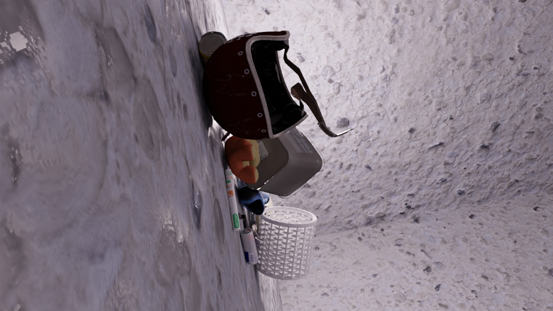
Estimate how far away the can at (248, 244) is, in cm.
103.5
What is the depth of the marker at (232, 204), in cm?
91.4
